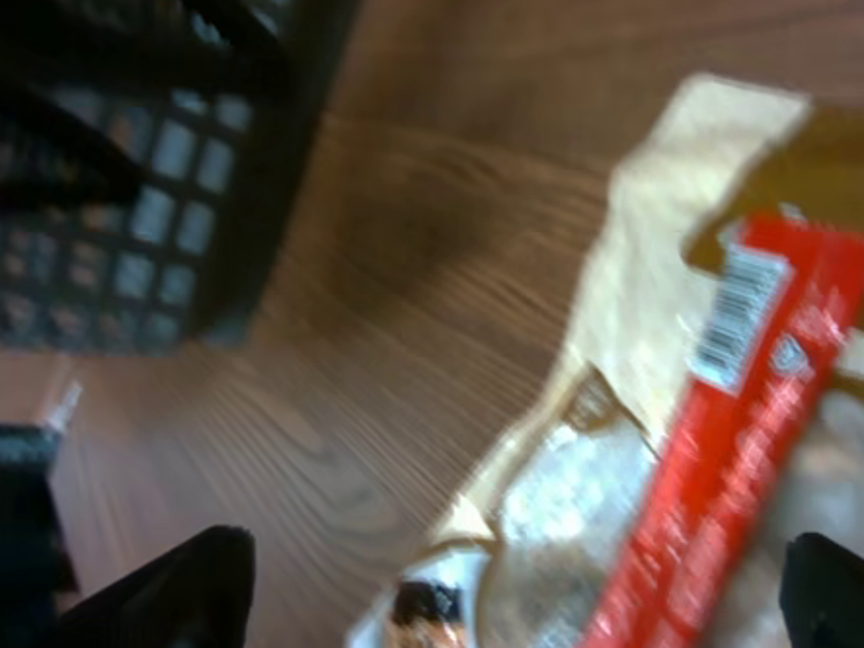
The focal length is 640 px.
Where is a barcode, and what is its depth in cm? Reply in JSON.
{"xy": [757, 272], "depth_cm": 14.8}
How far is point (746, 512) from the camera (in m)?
0.138
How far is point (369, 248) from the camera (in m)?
0.325
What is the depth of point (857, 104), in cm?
17.6
